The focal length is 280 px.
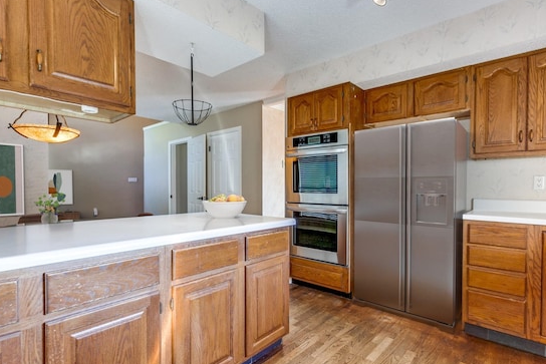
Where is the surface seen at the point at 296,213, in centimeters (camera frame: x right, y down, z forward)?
(28, 37, 331)

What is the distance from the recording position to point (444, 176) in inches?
90.3

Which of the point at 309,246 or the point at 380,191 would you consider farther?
the point at 309,246

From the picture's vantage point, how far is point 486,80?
7.76 feet

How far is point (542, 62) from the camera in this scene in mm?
2122

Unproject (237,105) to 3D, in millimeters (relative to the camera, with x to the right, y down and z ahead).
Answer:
(-616, -1319, 4956)

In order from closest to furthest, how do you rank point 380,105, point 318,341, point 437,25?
point 318,341, point 437,25, point 380,105

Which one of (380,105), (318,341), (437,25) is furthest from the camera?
(380,105)

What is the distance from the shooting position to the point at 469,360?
184cm

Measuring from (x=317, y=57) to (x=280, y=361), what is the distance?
2934 millimetres

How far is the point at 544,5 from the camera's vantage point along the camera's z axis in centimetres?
203

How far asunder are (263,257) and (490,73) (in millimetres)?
2374

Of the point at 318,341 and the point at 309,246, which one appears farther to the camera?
the point at 309,246

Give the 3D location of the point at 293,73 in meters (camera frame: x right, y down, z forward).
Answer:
(0.26, -1.34, 3.55)

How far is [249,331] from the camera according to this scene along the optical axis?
67.1 inches

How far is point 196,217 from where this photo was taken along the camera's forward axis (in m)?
2.10

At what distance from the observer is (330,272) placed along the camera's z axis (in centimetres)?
298

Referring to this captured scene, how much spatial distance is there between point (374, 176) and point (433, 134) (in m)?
0.61

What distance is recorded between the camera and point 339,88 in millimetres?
2978

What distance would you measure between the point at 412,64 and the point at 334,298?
2.42m

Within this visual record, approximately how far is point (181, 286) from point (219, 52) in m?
1.82

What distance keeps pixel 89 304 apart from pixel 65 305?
3.1 inches
